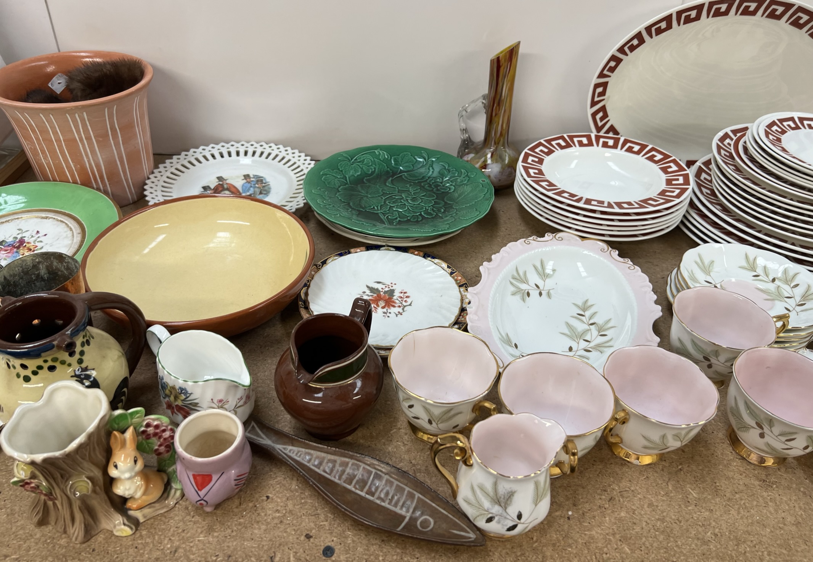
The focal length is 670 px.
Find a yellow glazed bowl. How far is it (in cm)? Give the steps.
Location: (204, 262)
Opposite edges: (82, 265), (313, 259)
Apparent size = √((313 − 82)² + (265 − 259)²) = 231 px
Actual size ≈ 25.1 cm
Distance = focal length × actual size ÷ apparent size = 670 × 25.1 ÷ 231 = 72.8 cm
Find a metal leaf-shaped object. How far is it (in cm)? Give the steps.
Location: (369, 489)
Opposite edges: (245, 429), (484, 542)
Apparent size = √((484 − 245)² + (542 − 429)²) = 264 px
Actual size ≈ 21.5 cm
Distance = focal length × actual size ÷ apparent size = 670 × 21.5 ÷ 264 = 54.6 cm
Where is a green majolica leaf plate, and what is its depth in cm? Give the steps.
Location: (398, 190)
Opposite edges: (304, 185), (493, 197)
Apparent size = √((493 − 304)² + (197 − 185)²) = 189 px
Actual size ≈ 23.4 cm
Distance = focal length × actual size ÷ apparent size = 670 × 23.4 ÷ 189 = 83.0 cm
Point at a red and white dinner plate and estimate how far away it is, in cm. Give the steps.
Location: (603, 185)
Opposite edges: (517, 174), (688, 198)
Apparent size = √((688 − 517)² + (198 − 174)²) = 173 px
Actual size ≈ 20.9 cm
Distance = focal length × actual size ÷ apparent size = 670 × 20.9 ÷ 173 = 80.9 cm
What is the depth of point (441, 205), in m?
0.821
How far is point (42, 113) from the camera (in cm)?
73.4
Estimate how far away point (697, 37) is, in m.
0.830
